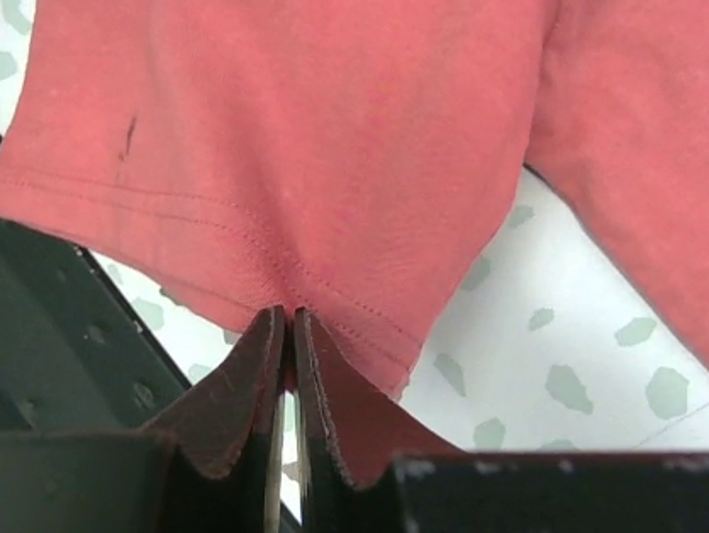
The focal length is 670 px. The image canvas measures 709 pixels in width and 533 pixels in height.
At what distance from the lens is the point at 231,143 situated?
0.584 feet

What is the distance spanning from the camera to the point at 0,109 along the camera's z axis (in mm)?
230

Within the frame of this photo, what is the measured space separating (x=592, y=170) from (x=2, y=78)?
0.20 metres

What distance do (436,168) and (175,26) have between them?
8.7 cm

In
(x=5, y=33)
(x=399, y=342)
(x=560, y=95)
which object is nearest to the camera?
(x=399, y=342)

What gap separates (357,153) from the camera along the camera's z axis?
0.18m

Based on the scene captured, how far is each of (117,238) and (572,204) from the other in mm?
136

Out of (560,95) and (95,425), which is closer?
(560,95)

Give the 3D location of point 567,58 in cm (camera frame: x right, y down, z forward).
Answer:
(5.8, -5.7, 18.6)

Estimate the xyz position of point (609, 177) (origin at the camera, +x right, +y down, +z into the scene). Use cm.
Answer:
(7.1, -2.5, 19.4)

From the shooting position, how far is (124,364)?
9.20 inches

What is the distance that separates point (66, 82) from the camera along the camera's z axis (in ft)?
0.69

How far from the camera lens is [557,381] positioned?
0.680ft

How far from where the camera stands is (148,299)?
230 millimetres

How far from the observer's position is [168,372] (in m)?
0.23

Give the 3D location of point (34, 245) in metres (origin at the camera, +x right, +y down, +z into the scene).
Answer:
(-0.117, -0.008, 0.233)

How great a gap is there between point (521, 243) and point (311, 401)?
4.91 inches

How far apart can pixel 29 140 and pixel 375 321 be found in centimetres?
13.5

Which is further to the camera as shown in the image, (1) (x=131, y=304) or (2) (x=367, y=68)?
(1) (x=131, y=304)

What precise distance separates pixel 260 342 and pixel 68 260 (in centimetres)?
14.4

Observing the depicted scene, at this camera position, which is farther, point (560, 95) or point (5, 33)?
point (5, 33)

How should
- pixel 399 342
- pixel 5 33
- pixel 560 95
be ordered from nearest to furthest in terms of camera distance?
pixel 399 342 → pixel 560 95 → pixel 5 33

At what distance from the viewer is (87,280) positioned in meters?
0.23
